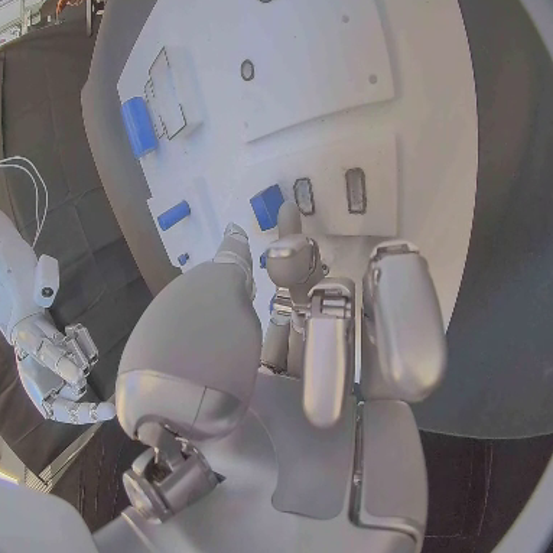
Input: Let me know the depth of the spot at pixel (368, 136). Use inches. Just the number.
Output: 3.8
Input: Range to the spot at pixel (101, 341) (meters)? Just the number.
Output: 0.833
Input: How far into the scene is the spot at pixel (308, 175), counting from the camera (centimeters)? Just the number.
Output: 12.5
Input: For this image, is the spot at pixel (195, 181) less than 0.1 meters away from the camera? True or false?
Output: false
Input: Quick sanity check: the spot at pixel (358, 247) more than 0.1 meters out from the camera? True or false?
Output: true
